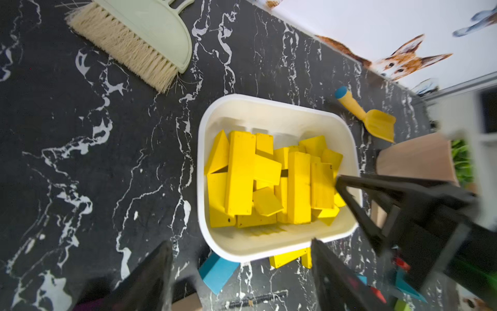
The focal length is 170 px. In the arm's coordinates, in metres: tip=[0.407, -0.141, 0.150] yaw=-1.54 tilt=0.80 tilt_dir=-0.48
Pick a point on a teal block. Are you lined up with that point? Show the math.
Teal block: at (216, 270)
Going straight down, the gripper lands at: (207, 226)
Error right in the picture: about 0.023 m
Error up in the picture: about -0.051 m
Picture right, in the arm's axes = (cos(yaw), sin(yaw)) = (cos(-1.54), sin(-1.54)) = (0.031, -1.000)
Picture up, in the arm's axes = (-sin(yaw), cos(yaw)) = (1.000, 0.031)
Move = error right * picture right + error up * picture up = 0.023 * (0.031, -1.000) + (-0.051) * (1.000, 0.031) = (-0.050, -0.025) m
Goal = tip + move = (0.407, -0.141) + (-0.050, -0.025) = (0.357, -0.166) m
Distance to move = sqrt((-0.050)^2 + (-0.025)^2) = 0.056 m
Lined up (within 0.02 m)? 0.056 >= 0.02, so no
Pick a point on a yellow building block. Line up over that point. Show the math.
Yellow building block: at (242, 146)
Going straight down, the gripper lands at: (207, 226)
Error right in the picture: about 0.043 m
Error up in the picture: about 0.080 m
Picture right, in the arm's axes = (cos(yaw), sin(yaw)) = (cos(-1.54), sin(-1.54)) = (0.031, -1.000)
Picture up, in the arm's axes = (-sin(yaw), cos(yaw)) = (1.000, 0.031)
Move = error right * picture right + error up * picture up = 0.043 * (0.031, -1.000) + 0.080 * (1.000, 0.031) = (0.081, -0.041) m
Goal = tip + move = (0.407, -0.141) + (0.081, -0.041) = (0.488, -0.182) m
Distance to move = sqrt(0.081^2 + (-0.041)^2) = 0.091 m
Lined up to begin with (within 0.02 m)? 0.091 >= 0.02, so no
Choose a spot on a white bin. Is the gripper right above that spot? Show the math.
White bin: at (237, 112)
Going straight down, the gripper lands at: (207, 226)
Error right in the picture: about 0.039 m
Error up in the picture: about 0.121 m
Picture right, in the arm's axes = (cos(yaw), sin(yaw)) = (cos(-1.54), sin(-1.54)) = (0.031, -1.000)
Picture up, in the arm's axes = (-sin(yaw), cos(yaw)) = (1.000, 0.031)
Move = error right * picture right + error up * picture up = 0.039 * (0.031, -1.000) + 0.121 * (1.000, 0.031) = (0.122, -0.035) m
Goal = tip + move = (0.407, -0.141) + (0.122, -0.035) = (0.529, -0.176) m
Distance to move = sqrt(0.122^2 + (-0.035)^2) = 0.127 m
Lined up (within 0.02 m)? 0.127 >= 0.02, so no
